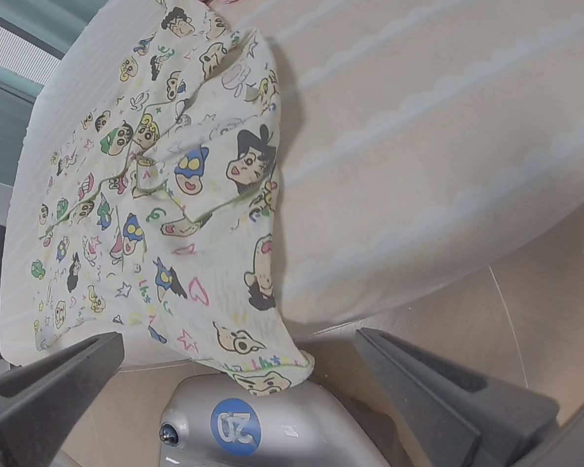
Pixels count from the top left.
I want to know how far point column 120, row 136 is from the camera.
Roughly 28.8 centimeters
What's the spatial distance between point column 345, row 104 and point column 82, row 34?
Roughly 140.7 centimeters
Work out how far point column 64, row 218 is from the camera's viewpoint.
Roughly 33.9 centimeters
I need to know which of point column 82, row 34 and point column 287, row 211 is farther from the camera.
Point column 82, row 34
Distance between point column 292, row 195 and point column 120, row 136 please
Roughly 27.6 centimeters
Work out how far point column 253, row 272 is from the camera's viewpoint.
Roughly 17.8 centimeters
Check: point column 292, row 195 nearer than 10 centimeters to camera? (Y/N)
N
